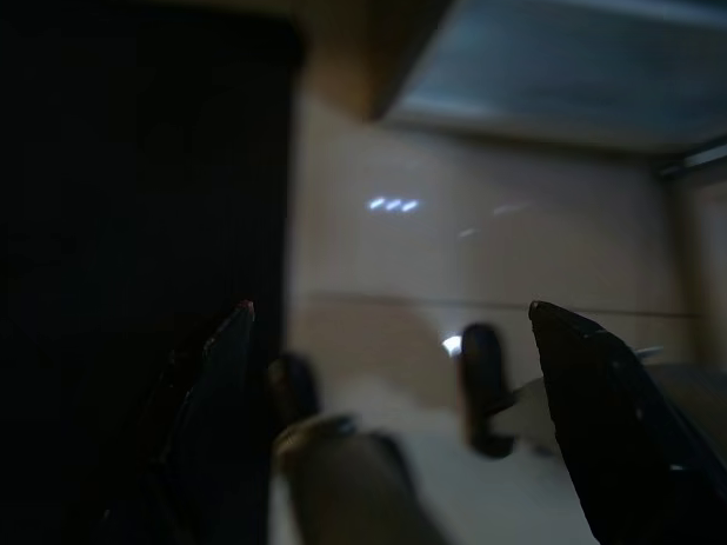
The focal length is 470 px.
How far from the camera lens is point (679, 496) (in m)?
0.064

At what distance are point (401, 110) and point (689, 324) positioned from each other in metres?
0.613

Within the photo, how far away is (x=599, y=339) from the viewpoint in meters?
0.085

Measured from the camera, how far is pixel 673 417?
0.070 meters

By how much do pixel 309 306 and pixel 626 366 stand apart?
0.552m

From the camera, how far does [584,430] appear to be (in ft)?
0.279

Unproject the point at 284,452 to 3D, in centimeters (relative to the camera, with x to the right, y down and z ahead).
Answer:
(-5.5, 12.4, 32.4)

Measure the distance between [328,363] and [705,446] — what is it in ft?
1.855

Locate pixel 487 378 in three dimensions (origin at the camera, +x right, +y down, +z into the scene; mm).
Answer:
(165, 141, 629)

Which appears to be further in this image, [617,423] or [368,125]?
[368,125]

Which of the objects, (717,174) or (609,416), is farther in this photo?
(717,174)

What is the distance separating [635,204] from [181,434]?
897 millimetres

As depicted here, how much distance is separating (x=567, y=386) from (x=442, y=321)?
1.870 ft

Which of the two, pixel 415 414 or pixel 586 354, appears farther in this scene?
pixel 415 414

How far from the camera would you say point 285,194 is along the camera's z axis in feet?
2.032

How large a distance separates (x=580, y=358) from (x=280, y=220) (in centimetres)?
55.6

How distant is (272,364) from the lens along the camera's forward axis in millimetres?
592

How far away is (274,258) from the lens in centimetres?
61.1

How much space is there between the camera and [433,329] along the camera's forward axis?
651mm

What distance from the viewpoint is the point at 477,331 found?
25.66 inches

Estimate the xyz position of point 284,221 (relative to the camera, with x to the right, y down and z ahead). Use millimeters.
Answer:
(-104, -66, 617)
